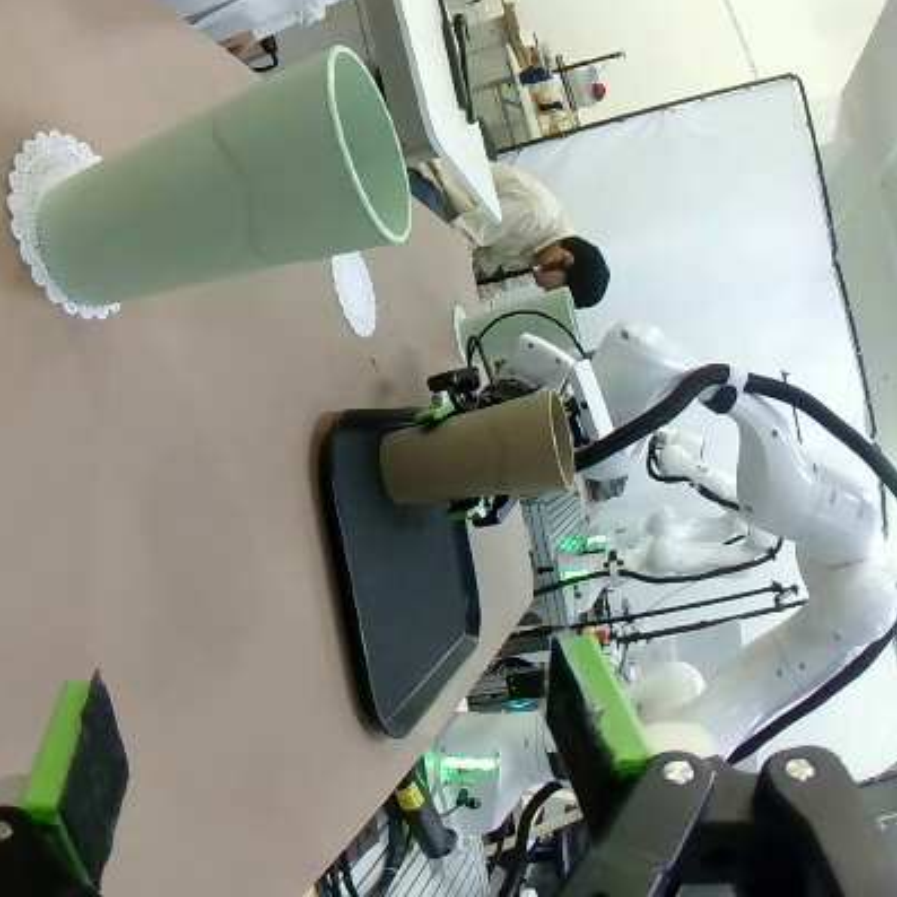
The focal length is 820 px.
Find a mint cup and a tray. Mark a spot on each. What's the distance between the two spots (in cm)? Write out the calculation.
Mint cup: pixel (229, 193), depth ~ 31.8 cm
Tray: pixel (394, 593), depth ~ 67.2 cm
Offset in the image plane ~ 27.2 cm
Depth offset = 67.2 - 31.8 = 35.4 cm
Straight-line distance = sqrt(offset in the image plane**2 + depth offset**2) = sqrt(27.2**2 + 35.4**2) = 44.6 cm
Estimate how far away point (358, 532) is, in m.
0.637
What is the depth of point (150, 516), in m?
0.401
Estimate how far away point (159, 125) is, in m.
0.489
